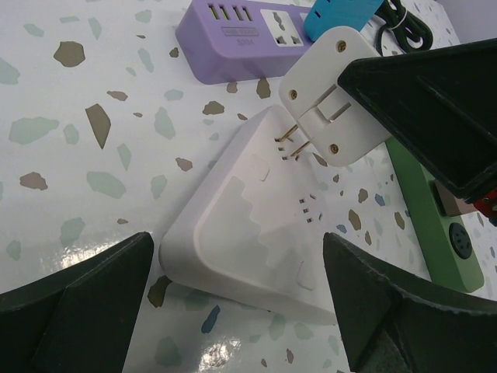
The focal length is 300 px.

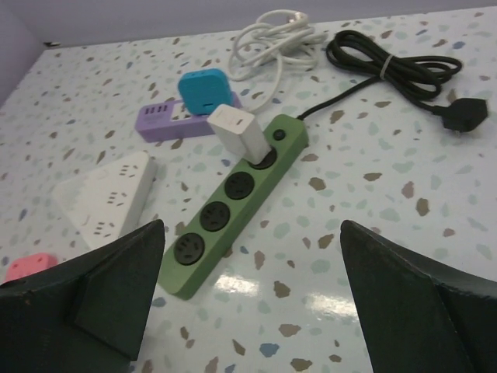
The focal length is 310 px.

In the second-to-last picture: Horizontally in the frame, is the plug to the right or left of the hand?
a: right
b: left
a
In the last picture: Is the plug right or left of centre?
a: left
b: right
b
